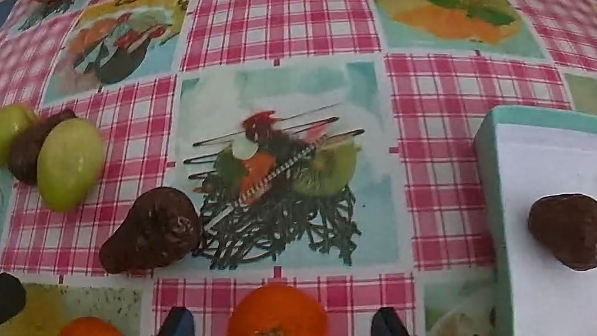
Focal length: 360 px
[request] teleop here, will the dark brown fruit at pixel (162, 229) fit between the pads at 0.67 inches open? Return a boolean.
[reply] false
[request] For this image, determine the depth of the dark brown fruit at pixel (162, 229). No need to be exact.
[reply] It's about 15 centimetres away.
